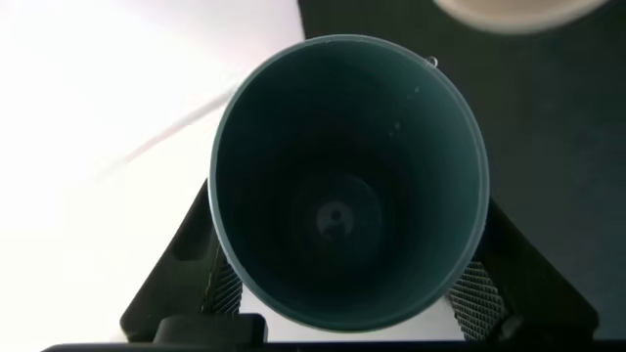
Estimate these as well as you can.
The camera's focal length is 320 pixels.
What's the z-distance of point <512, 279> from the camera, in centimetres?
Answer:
Maybe 7.5cm.
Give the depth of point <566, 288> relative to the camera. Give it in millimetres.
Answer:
That's 72mm.
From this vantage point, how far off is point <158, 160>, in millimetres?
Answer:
The depth is 325mm.
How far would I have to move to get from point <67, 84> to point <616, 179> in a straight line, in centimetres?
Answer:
About 51.9cm.
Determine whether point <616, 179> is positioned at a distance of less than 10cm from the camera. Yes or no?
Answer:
No.
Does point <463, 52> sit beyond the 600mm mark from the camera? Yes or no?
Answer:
No.
